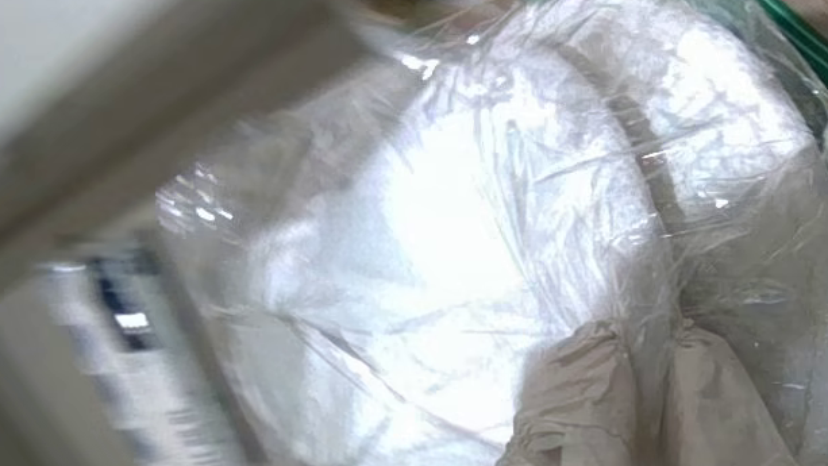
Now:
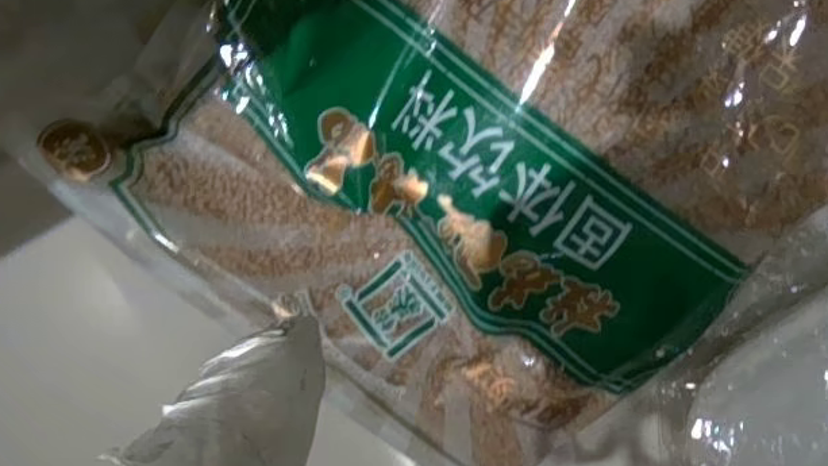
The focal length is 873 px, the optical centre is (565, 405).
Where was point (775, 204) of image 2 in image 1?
out of view
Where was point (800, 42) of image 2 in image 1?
out of view
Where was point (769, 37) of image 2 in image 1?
out of view
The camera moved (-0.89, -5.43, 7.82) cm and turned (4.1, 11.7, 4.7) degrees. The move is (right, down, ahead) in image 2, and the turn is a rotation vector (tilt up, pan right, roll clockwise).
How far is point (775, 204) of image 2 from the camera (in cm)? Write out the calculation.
Match in image 1: out of view, so can't triangulate
Depth ≈ 26.6 cm
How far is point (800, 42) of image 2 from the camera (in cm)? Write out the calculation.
Match in image 1: out of view, so can't triangulate
Depth ≈ 24.2 cm
